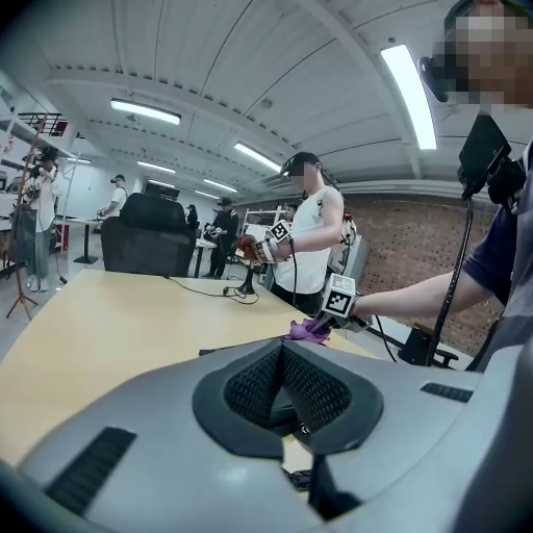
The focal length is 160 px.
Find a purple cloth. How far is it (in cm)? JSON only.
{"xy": [299, 332], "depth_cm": 46.1}
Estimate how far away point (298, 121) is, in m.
1.880
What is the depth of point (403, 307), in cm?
29.9
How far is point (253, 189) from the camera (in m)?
5.032
